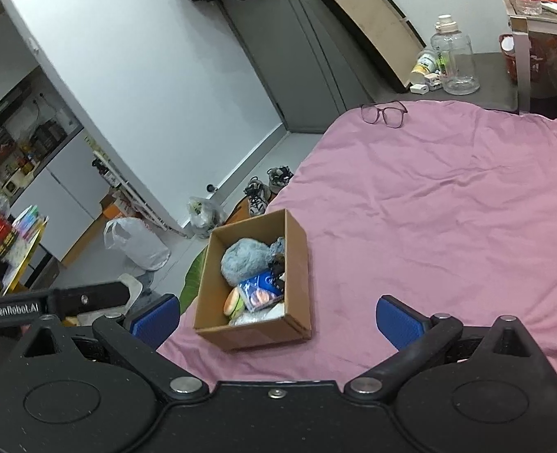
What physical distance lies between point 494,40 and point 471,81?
34.8 cm

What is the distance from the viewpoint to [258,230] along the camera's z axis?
1.775 ft

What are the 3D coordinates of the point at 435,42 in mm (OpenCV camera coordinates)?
(432, -502, 648)

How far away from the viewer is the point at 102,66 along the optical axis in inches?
41.56

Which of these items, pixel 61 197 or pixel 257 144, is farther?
pixel 61 197

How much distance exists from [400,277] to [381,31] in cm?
83.3

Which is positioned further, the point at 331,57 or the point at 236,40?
the point at 236,40

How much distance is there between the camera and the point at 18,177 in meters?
1.76

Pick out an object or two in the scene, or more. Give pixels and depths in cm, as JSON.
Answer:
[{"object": "pink bed sheet", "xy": [453, 207], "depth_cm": 45.3}, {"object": "grey-blue furry plush", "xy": [244, 260], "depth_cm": 49.9}, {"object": "open cardboard box", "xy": [299, 256], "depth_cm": 47.9}, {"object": "burger plush", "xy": [234, 301], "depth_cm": 48.5}, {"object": "blue tissue pack", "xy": [260, 289], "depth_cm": 48.4}]

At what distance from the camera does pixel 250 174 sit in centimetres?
174.2

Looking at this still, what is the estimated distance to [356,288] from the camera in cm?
45.2

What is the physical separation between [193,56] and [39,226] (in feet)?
3.64

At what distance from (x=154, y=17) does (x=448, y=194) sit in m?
1.46

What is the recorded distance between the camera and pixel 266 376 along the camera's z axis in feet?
1.38

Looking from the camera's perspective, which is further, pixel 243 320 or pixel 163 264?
pixel 163 264

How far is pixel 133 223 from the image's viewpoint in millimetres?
1370

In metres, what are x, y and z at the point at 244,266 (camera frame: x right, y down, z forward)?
(-0.056, 0.065, 0.496)

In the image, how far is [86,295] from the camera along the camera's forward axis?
0.17m
